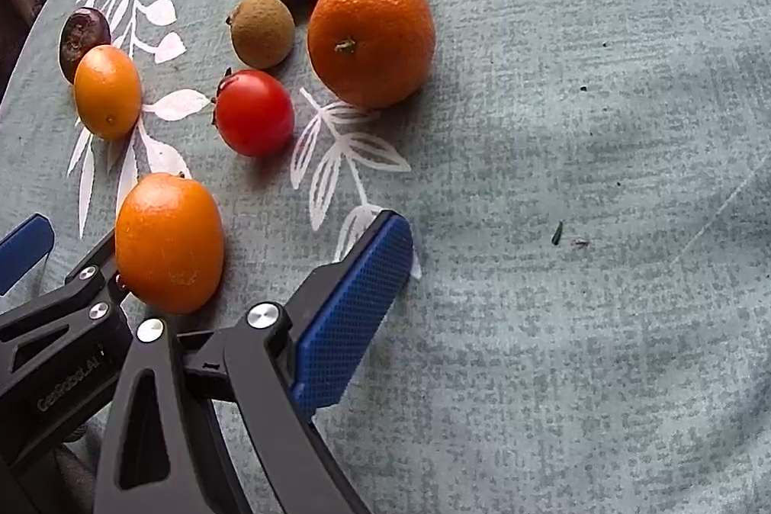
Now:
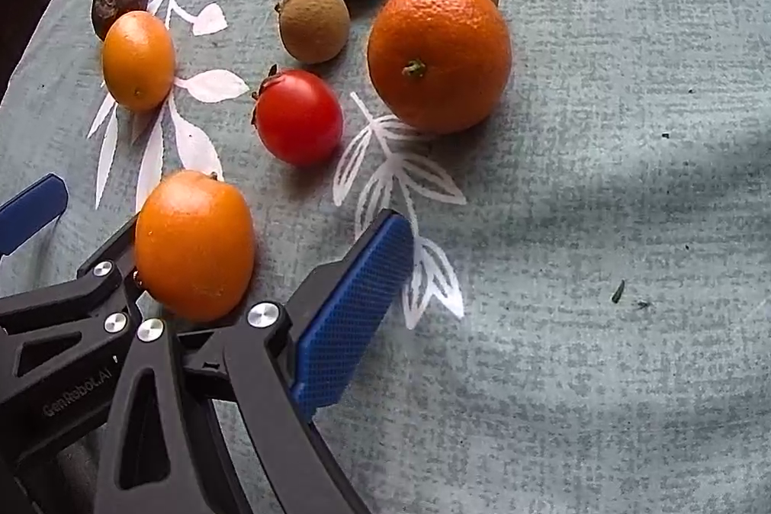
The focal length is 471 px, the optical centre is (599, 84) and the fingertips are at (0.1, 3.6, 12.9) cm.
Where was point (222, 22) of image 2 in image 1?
[181, 47]
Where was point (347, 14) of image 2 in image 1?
[291, 20]
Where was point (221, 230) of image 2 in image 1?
[191, 220]
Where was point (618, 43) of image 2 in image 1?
[534, 10]
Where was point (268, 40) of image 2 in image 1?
[224, 56]
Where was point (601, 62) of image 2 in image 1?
[519, 28]
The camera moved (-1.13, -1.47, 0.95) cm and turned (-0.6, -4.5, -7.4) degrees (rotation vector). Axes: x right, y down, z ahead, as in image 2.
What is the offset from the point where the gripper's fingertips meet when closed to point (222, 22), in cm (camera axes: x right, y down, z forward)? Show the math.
In image 1: (181, 47)
Lens distortion: too large to triangulate
Depth by eye ≈ 15.5 cm
Right of the camera ≈ -16.4 cm
Down from the camera ≈ -2.7 cm
Offset = (right, down, depth) - fingertips = (-16.4, -2.7, 15.5) - (0.1, 3.6, 12.9) = (-16.5, -6.3, 2.6) cm
Would the fingertips close on that exact spot? no
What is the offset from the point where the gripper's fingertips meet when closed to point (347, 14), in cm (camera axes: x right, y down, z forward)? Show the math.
In image 1: (291, 20)
Lens distortion: too large to triangulate
Depth by eye ≈ 14.0 cm
Right of the camera ≈ -8.4 cm
Down from the camera ≈ -2.3 cm
Offset = (right, down, depth) - fingertips = (-8.4, -2.3, 14.0) - (0.1, 3.6, 12.9) = (-8.5, -5.9, 1.1) cm
Would the fingertips close on that exact spot? no
